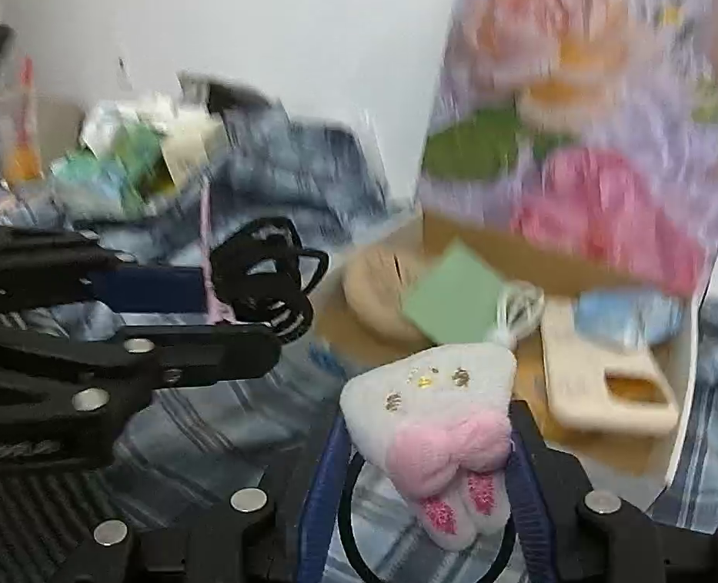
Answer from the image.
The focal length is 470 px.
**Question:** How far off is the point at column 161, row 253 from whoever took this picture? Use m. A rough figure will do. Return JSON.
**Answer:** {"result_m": 0.40}

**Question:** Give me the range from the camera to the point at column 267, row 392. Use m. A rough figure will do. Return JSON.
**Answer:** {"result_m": 0.27}

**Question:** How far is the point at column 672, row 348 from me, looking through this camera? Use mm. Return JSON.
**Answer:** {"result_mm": 276}

